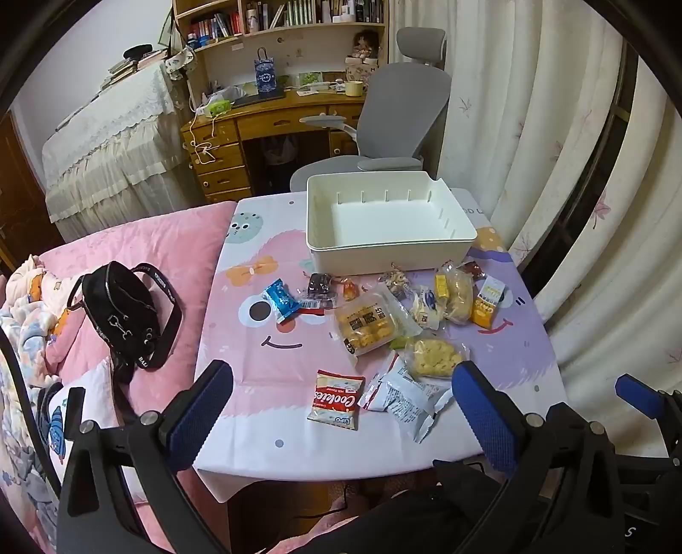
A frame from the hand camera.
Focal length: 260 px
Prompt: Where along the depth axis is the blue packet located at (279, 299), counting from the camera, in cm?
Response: 44.3

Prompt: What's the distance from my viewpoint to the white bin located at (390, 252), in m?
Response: 0.440

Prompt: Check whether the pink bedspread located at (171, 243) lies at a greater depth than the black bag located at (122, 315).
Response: yes

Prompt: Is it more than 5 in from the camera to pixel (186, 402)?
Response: no

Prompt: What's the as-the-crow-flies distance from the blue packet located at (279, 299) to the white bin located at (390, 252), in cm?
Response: 20.6

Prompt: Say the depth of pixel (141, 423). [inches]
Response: 2.3

